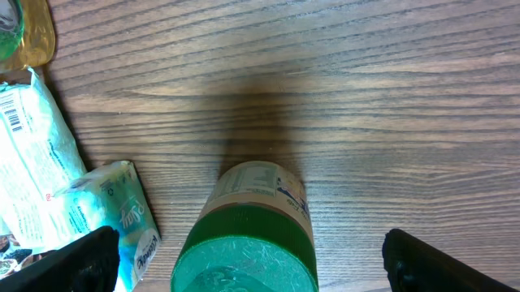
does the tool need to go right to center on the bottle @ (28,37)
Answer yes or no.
no
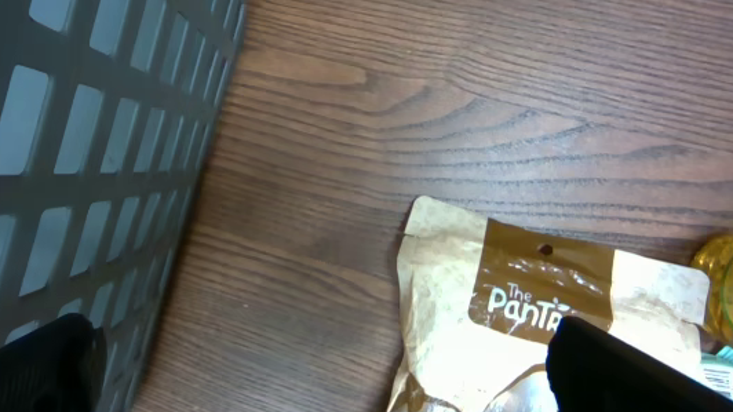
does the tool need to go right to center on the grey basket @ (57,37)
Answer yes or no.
no
